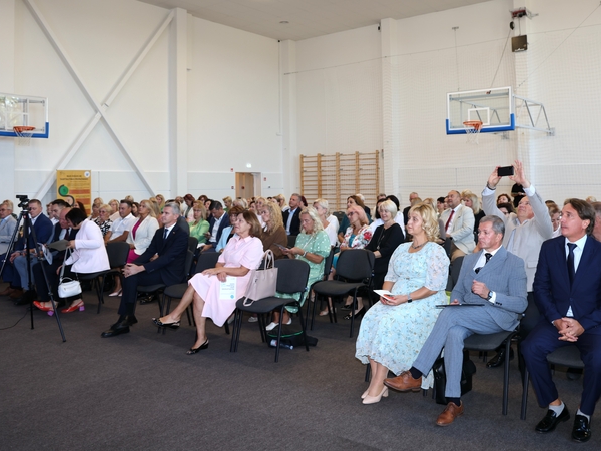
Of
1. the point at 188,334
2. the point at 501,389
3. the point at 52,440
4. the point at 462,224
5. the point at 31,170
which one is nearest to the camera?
the point at 52,440

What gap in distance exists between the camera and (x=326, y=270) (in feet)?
18.4

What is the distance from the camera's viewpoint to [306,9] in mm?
13015

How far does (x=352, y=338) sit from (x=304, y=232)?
1265 mm

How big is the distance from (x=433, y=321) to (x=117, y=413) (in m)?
2.12

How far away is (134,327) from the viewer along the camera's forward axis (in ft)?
18.4

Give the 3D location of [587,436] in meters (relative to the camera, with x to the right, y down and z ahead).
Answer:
(1.53, 1.13, 2.89)

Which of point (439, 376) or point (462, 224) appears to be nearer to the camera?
point (439, 376)

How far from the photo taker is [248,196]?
603 inches

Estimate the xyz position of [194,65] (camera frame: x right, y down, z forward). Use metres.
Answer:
(-2.64, -4.00, 13.66)

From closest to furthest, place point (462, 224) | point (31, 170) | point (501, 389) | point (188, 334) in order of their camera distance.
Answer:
point (501, 389)
point (188, 334)
point (462, 224)
point (31, 170)

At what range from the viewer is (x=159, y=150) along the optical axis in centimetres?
1315

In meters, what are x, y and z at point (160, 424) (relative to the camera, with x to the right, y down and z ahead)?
(-0.83, 1.18, 3.24)

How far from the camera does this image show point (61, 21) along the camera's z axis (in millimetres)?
11295

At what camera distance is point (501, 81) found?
12189 mm

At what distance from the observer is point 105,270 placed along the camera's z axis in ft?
20.4

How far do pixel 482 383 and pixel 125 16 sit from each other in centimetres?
1155

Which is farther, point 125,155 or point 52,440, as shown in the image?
point 125,155

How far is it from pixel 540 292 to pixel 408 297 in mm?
829

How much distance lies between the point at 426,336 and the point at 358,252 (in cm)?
194

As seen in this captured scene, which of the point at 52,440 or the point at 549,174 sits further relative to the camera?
the point at 549,174

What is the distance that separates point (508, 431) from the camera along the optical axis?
306cm

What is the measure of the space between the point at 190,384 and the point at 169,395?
0.24 metres
